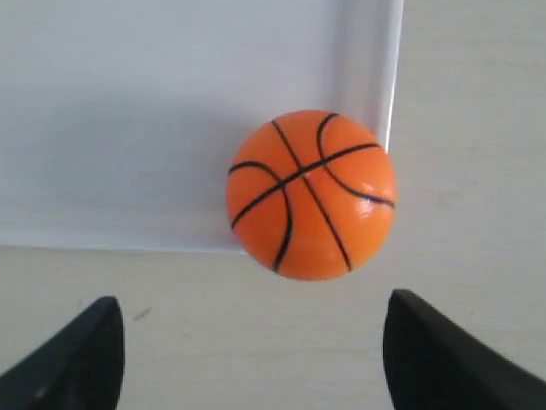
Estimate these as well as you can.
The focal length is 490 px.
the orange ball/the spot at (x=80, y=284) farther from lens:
The spot at (x=80, y=284)
